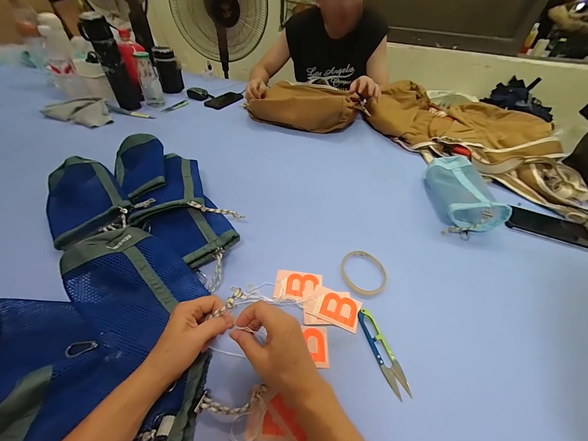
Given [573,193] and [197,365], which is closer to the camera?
[197,365]

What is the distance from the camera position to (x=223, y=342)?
1.159 feet

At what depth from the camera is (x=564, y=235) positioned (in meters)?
0.589

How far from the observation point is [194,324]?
0.988 feet

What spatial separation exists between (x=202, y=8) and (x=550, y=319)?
157.2 centimetres

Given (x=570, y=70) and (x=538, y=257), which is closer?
(x=538, y=257)

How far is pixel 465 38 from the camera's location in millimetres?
1623

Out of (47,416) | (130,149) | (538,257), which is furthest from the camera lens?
(130,149)

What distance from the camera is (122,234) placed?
378mm

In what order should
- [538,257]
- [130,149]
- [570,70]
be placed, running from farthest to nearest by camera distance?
[570,70], [130,149], [538,257]

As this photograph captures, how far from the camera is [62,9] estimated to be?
4.402ft

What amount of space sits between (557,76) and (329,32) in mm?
1622

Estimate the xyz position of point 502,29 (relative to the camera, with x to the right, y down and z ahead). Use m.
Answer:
(1.339, -1.226, 1.609)

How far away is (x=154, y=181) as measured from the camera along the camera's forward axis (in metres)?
0.507

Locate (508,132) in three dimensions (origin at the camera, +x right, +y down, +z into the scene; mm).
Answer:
(724, -298, 845)

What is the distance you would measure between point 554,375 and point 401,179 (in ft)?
1.470

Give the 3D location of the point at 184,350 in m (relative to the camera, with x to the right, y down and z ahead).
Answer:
(-0.120, 0.143, 0.275)

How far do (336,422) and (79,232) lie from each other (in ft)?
1.606

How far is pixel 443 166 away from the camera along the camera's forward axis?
0.641 meters

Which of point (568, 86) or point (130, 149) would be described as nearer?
point (130, 149)

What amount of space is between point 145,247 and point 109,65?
72.2 centimetres

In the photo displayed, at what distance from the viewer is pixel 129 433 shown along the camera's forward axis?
25.8 centimetres

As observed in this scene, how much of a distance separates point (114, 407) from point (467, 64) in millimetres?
2347
